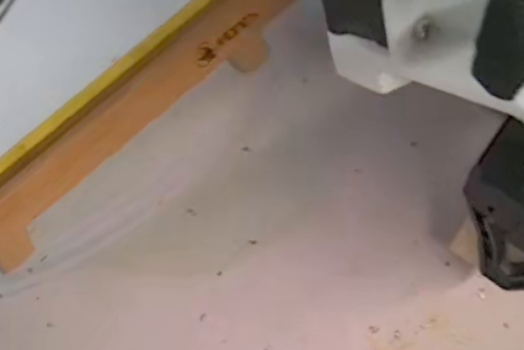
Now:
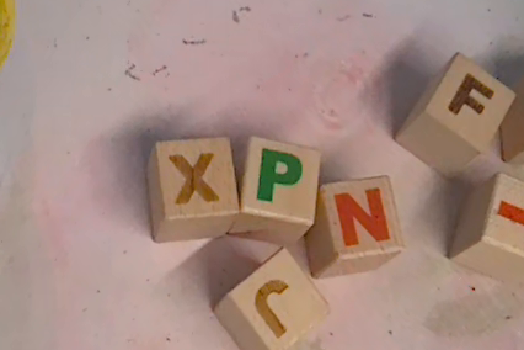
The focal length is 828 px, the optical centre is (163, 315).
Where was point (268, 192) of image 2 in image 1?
out of view
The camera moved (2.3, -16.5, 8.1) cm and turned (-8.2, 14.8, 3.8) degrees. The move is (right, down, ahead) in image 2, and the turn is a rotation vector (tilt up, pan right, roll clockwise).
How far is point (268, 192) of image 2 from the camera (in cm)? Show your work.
Same point in image 1: out of view, so can't triangulate
Depth by eye ~ 31.4 cm
